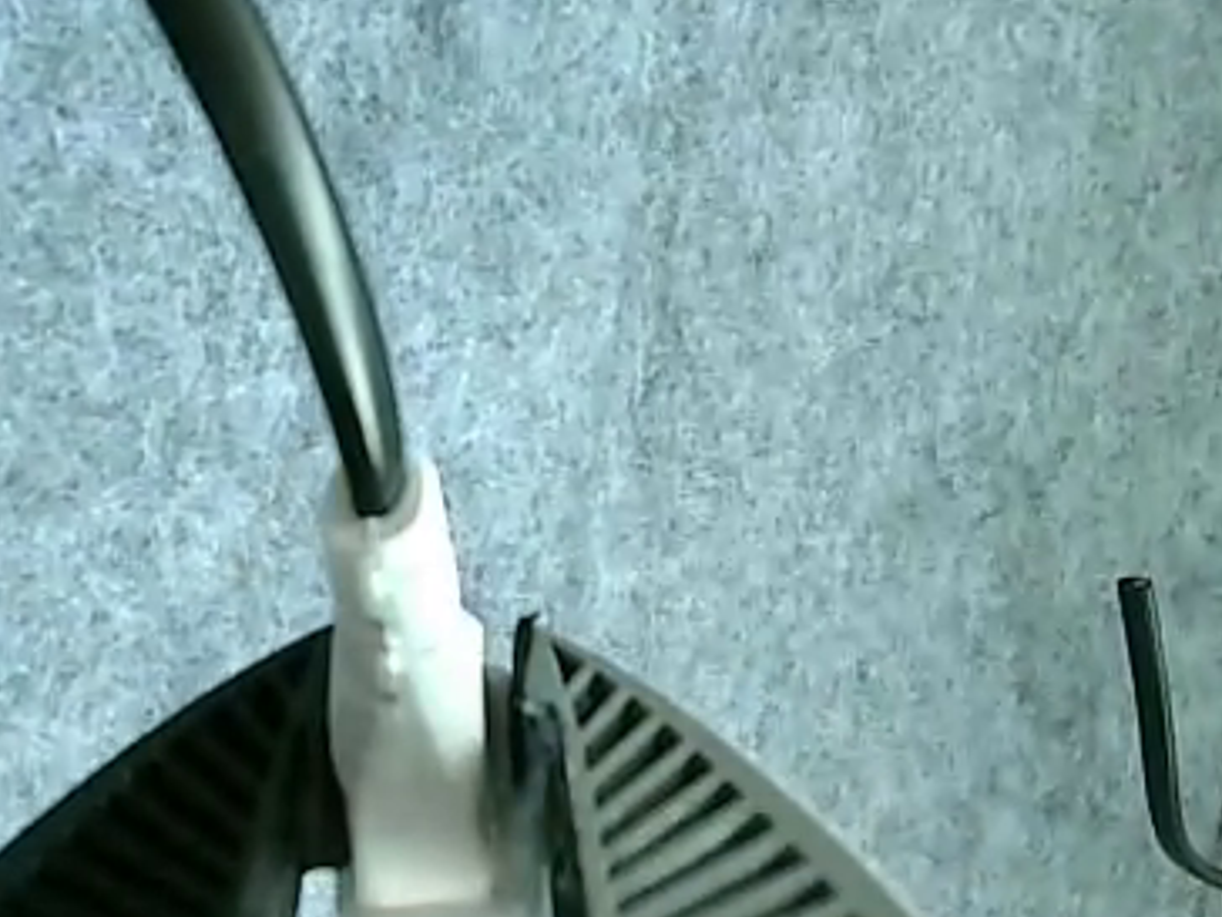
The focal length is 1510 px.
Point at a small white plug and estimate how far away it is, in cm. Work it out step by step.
Position in the image: (404, 770)
Edges: (327, 718), (484, 706)
Size in the image = sqrt((484 - 327)**2 + (718 - 706)**2) = 157 px
Real size ~ 1.2 cm
Depth = focal length * real size / size in the image = 1510 * 1.2 / 157 = 11.5 cm
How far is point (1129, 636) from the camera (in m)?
0.261
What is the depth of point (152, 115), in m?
0.156
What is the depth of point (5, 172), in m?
0.149
